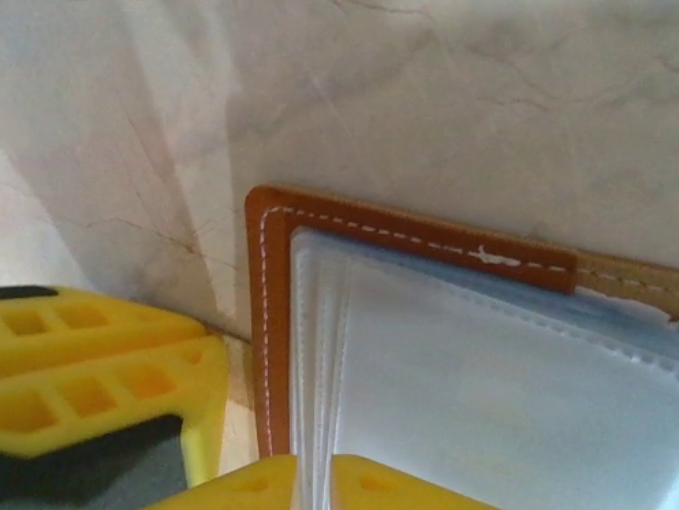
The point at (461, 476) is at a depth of 9.1 cm.
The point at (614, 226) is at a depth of 7.7 cm.
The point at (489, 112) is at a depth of 7.9 cm.
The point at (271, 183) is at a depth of 10.3 cm.
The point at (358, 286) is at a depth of 9.0 cm.
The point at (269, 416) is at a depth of 12.3 cm.
